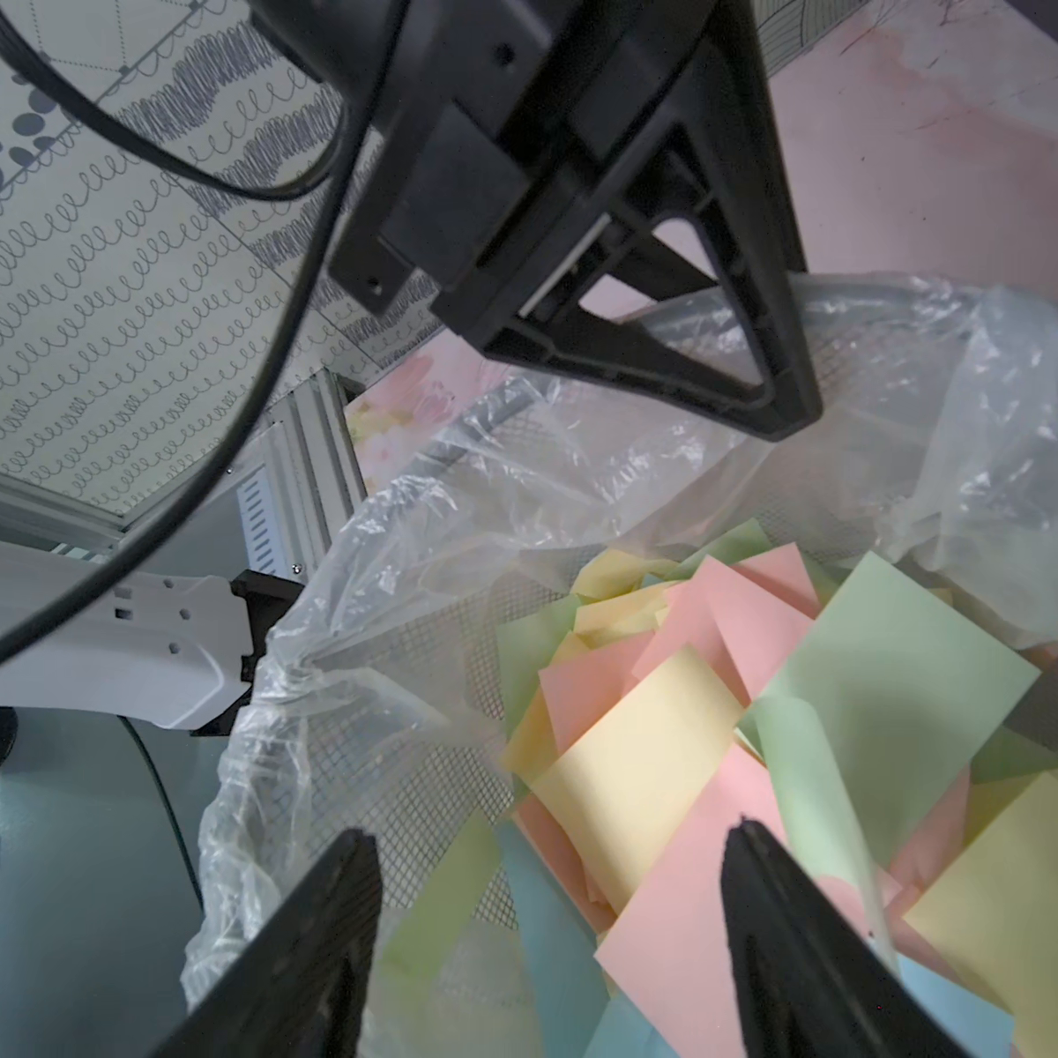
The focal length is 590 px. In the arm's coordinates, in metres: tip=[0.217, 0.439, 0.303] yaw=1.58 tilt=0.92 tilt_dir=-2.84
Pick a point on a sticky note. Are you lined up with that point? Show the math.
Sticky note: pixel (625, 780)
Spot straight below the gripper: (664, 823)
Gap right in the picture ≈ -0.012 m
Gap up in the picture ≈ 0.012 m
Picture right, in the arm's axes = (cos(yaw), sin(yaw)) = (cos(1.58), sin(1.58)) = (-0.009, 1.000)
Picture up, in the arm's axes = (-sin(yaw), cos(yaw)) = (-1.000, -0.009)
Move = gap right · picture right + gap up · picture up = -0.012 · (-0.009, 1.000) + 0.012 · (-1.000, -0.009) = (-0.012, -0.012) m
Goal = tip + move = (0.217, 0.439) + (-0.012, -0.012) = (0.205, 0.427) m
Distance to move = √((-0.012)² + (-0.012)²) = 0.017 m
Lined up (within 0.02 m)? 0.017 < 0.02, so yes
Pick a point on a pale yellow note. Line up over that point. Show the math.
Pale yellow note: pixel (614, 619)
Spot straight below the gripper: (664, 823)
Gap right in the picture ≈ -0.016 m
Gap up in the picture ≈ 0.065 m
Picture right, in the arm's axes = (cos(yaw), sin(yaw)) = (cos(1.58), sin(1.58)) = (-0.009, 1.000)
Picture up, in the arm's axes = (-sin(yaw), cos(yaw)) = (-1.000, -0.009)
Move = gap right · picture right + gap up · picture up = -0.016 · (-0.009, 1.000) + 0.065 · (-1.000, -0.009) = (-0.065, -0.017) m
Goal = tip + move = (0.217, 0.439) + (-0.065, -0.017) = (0.152, 0.422) m
Distance to move = √((-0.065)² + (-0.017)²) = 0.067 m
Lined up to begin with (within 0.02 m)? 0.067 ≥ 0.02, so no
